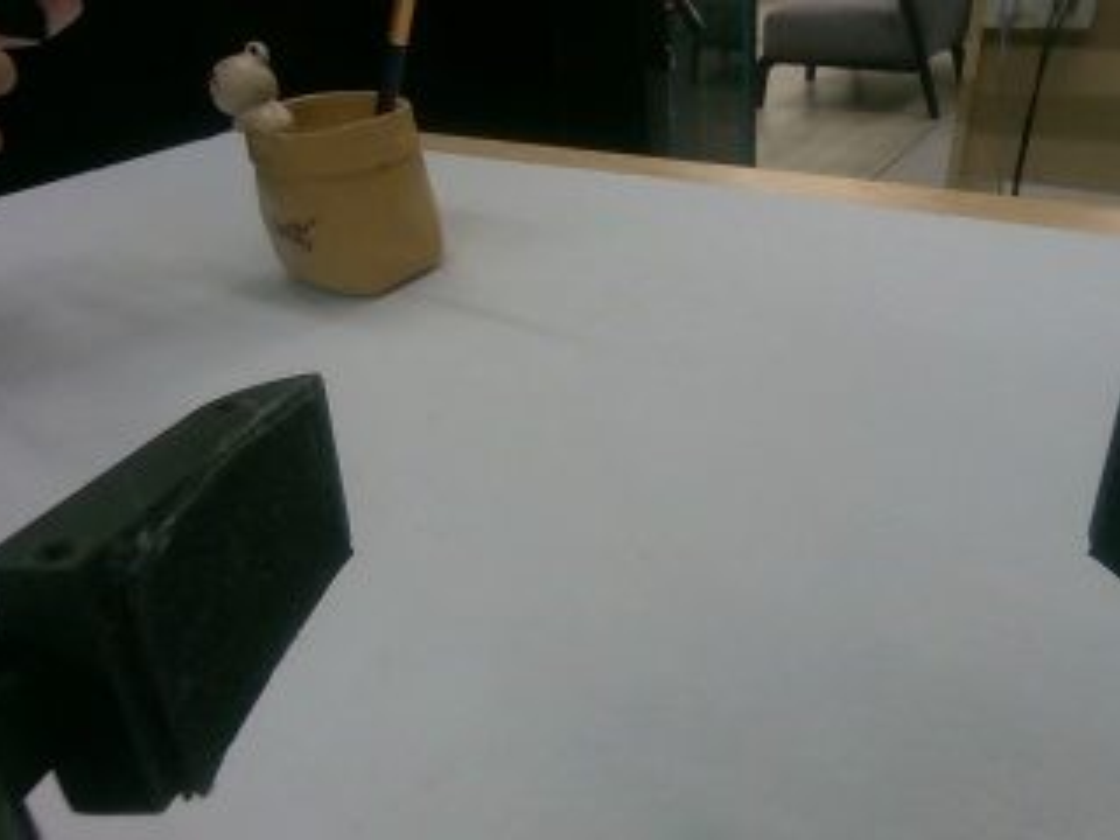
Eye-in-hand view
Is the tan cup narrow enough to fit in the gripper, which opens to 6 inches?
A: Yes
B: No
A

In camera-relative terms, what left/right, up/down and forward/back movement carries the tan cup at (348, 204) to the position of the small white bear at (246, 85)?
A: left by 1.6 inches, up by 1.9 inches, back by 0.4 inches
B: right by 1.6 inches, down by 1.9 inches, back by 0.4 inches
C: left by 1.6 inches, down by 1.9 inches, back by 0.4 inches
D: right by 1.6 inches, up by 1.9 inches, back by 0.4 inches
A

